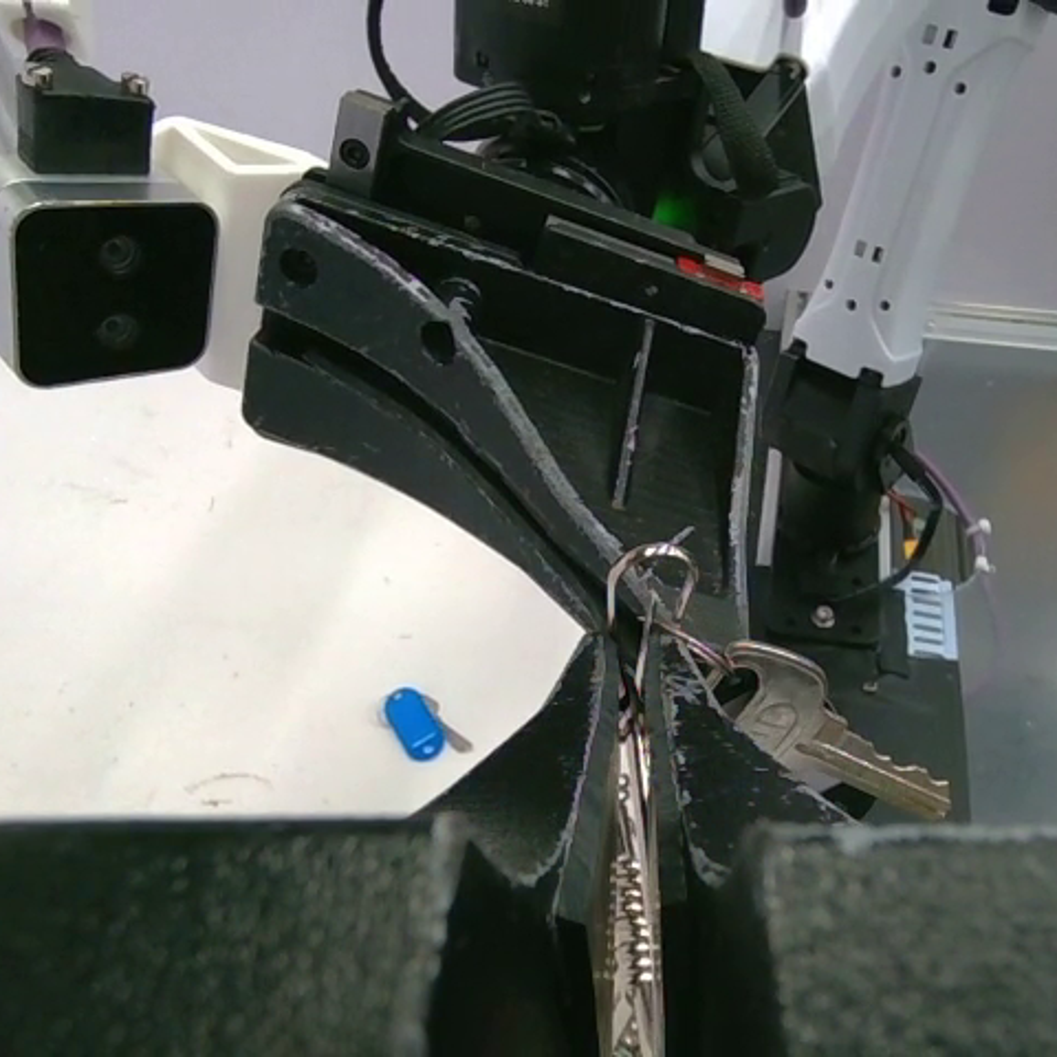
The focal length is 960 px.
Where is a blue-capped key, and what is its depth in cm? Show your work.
Location: (417, 727)
Edges: (397, 690), (431, 759)
Apparent size = sqrt((431 - 397)^2 + (759 - 690)^2) = 77 px
Physical size: about 4.5 cm
Depth = focal length * physical size / apparent size = 960 * 4.5 / 77 = 56.1 cm
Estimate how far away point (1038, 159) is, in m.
0.707
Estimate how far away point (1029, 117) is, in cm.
68.7
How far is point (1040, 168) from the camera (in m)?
0.712
